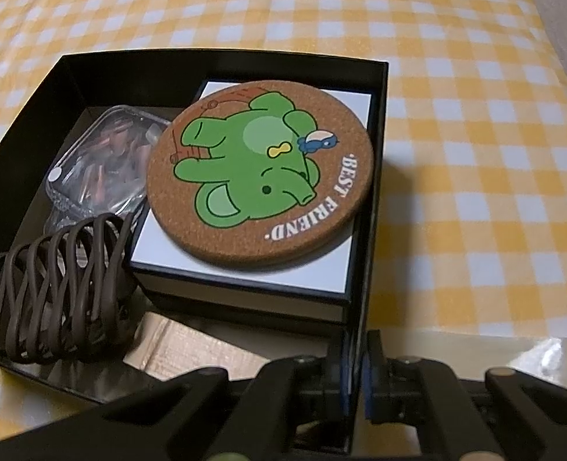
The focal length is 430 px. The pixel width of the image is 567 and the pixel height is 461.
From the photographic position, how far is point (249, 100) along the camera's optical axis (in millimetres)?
197

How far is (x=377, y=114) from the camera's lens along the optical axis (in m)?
0.187

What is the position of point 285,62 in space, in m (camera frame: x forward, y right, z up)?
(0.208, -0.001, 0.084)

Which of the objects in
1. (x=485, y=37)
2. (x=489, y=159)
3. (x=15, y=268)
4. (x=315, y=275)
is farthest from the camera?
(x=485, y=37)

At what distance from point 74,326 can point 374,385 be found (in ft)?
0.377

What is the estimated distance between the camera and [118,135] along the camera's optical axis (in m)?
0.237

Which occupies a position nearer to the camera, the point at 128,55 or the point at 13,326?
the point at 13,326

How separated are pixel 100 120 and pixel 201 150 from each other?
10.4 centimetres

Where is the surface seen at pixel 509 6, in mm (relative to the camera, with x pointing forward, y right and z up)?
(317, 198, 208)

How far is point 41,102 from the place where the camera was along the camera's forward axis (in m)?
0.216

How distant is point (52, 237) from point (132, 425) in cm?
14.0

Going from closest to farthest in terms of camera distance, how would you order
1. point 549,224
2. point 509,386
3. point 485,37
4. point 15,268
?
point 509,386 < point 15,268 < point 549,224 < point 485,37

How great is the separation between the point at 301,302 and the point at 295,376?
0.232 feet

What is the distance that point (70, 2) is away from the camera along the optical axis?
1.203ft

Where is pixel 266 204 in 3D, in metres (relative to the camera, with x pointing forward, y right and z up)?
(0.167, -0.007, 0.010)

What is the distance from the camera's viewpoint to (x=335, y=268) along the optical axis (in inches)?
6.27

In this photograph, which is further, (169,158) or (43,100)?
(43,100)

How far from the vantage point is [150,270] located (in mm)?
167

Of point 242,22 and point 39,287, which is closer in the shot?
point 39,287

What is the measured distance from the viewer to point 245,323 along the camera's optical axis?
194mm

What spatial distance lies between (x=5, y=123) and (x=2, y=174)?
0.145m

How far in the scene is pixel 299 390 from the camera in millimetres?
89

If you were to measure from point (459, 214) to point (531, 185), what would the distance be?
56 mm
